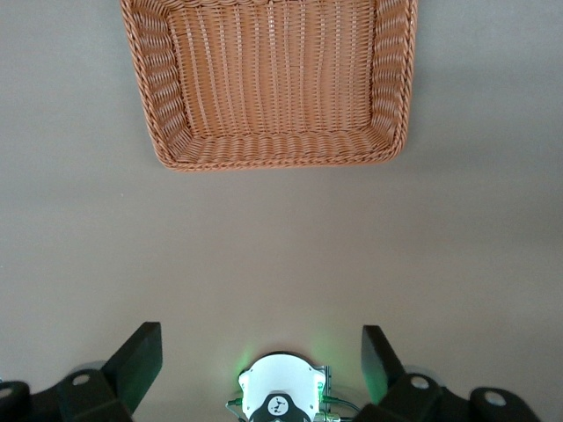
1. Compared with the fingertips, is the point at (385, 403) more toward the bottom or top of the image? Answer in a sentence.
The point at (385, 403) is closer to the bottom edge than the fingertips.
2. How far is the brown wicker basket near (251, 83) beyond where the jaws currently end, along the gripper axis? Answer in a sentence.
Measured along the approach axis, the fingertips are short of the brown wicker basket near (251, 83) by 0.340 metres.
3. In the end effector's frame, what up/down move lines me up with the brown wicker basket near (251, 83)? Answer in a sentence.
The up/down move of the end effector in its own frame that lines it up with the brown wicker basket near (251, 83) is 0.220 metres up.
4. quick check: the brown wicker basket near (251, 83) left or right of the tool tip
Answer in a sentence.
The brown wicker basket near (251, 83) is positioned to the gripper's left.
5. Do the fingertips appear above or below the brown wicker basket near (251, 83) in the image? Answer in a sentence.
In the image, the fingertips are below the brown wicker basket near (251, 83).
